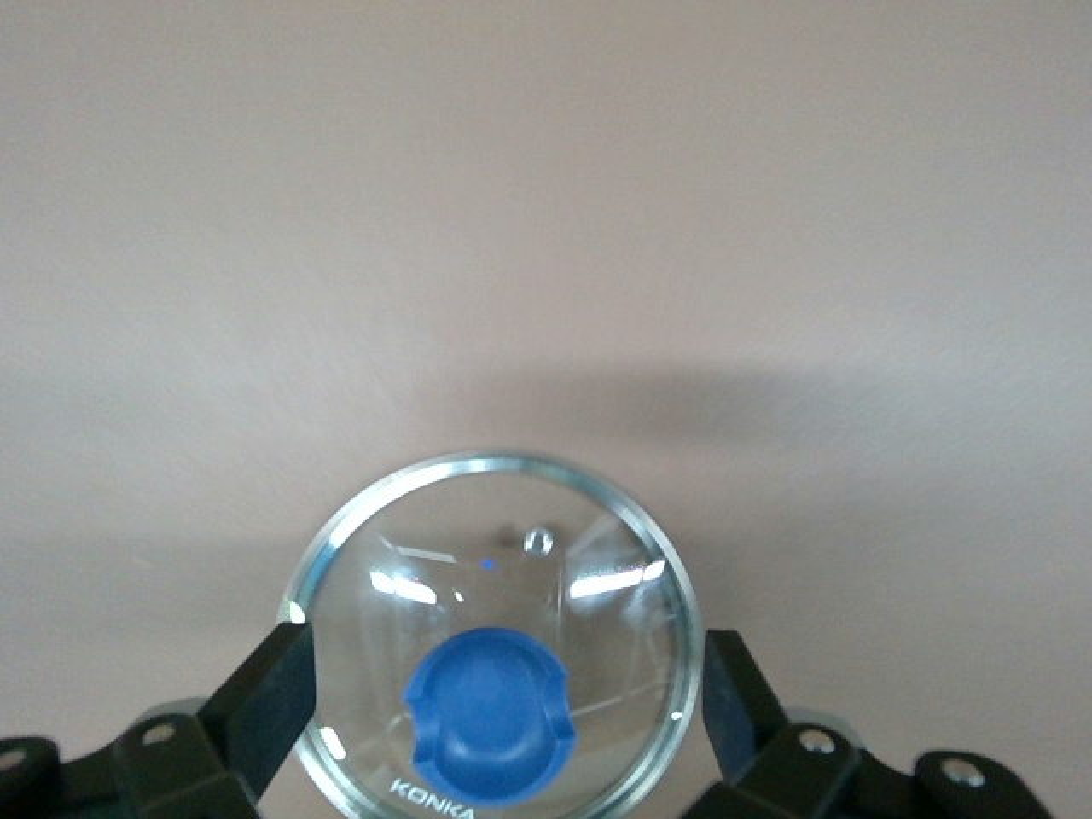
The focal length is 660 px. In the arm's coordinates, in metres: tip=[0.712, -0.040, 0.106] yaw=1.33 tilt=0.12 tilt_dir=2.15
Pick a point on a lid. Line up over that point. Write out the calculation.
Lid: at (499, 606)
Spot straight below the gripper: (505, 568)
Gap right in the picture ≈ -0.003 m
Gap up in the picture ≈ -0.016 m
Picture right, in the arm's axes = (cos(yaw), sin(yaw)) = (cos(1.33), sin(1.33)) = (0.238, 0.971)
Picture up, in the arm's axes = (-sin(yaw), cos(yaw)) = (-0.971, 0.238)
Move = gap right × picture right + gap up × picture up = -0.003 × (0.238, 0.971) + (-0.016) × (-0.971, 0.238) = (0.015, -0.007) m
Target = tip + move = (0.712, -0.040) + (0.015, -0.007) = (0.727, -0.047) m
Distance to move = √(0.015² + (-0.007)²) = 0.017 m
Lined up to begin with (within 0.02 m)? 0.017 < 0.02, so yes
